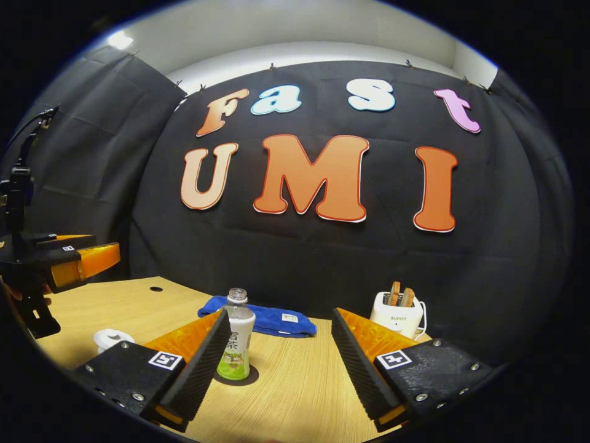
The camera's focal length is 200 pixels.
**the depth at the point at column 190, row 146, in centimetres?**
81.5 cm

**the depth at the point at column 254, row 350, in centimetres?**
35.4 cm

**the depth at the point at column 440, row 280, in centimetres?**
42.7 cm

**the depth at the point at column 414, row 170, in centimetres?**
48.1 cm

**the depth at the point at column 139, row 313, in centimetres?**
36.5 cm

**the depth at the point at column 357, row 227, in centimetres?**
51.9 cm

